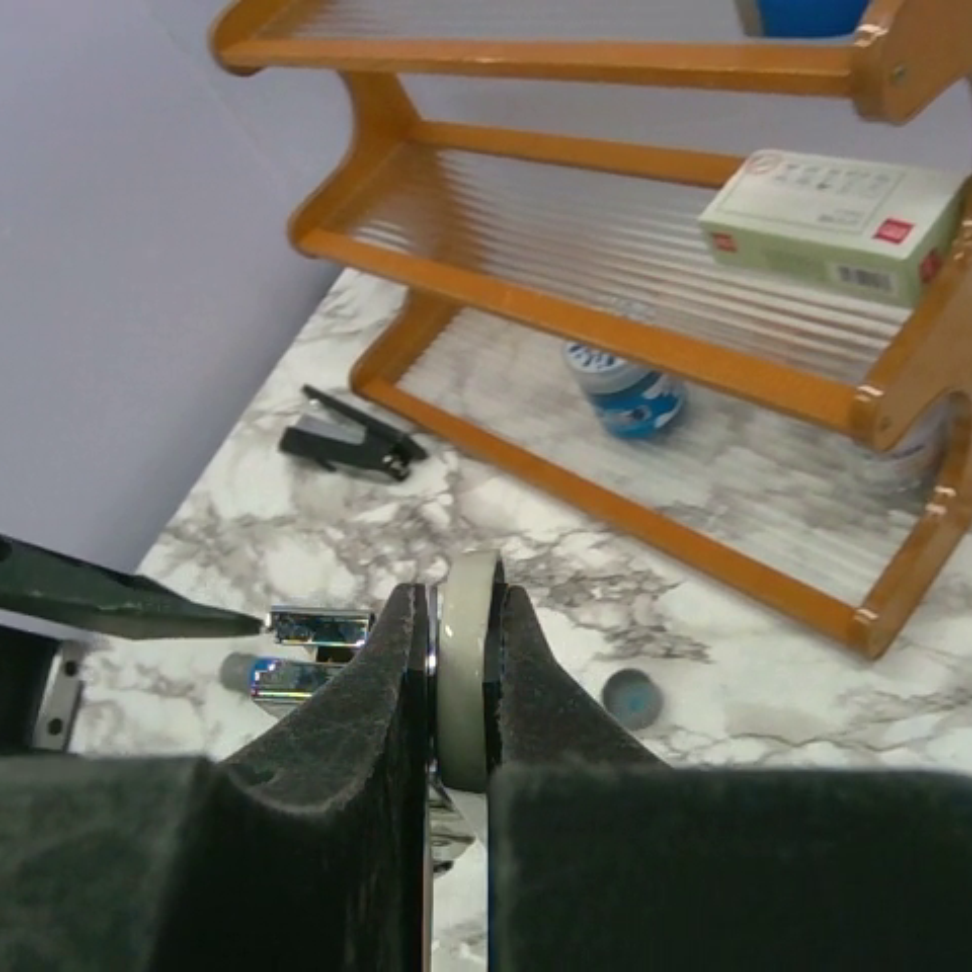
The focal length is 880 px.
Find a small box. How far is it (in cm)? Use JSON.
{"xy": [829, 221], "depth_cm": 39.4}
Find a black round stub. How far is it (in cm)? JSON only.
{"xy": [632, 697], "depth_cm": 50.9}
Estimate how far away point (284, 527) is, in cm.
74.9
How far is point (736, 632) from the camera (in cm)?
51.1
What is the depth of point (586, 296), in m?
0.504
